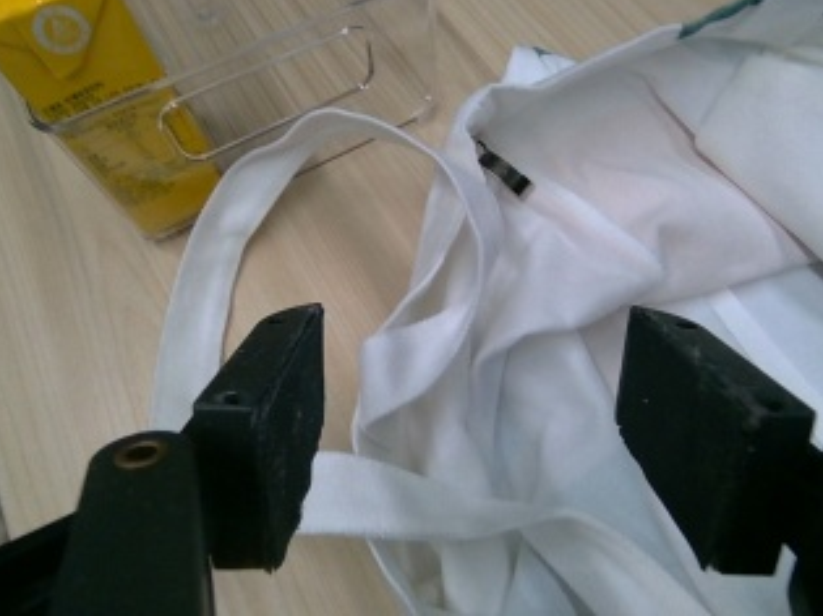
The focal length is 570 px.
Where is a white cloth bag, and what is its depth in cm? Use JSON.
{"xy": [766, 123], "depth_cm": 22.0}
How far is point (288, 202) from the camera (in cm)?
25.6
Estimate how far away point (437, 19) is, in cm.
30.0
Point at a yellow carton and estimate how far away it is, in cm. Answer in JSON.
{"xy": [58, 37], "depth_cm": 16.1}
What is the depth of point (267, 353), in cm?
8.2
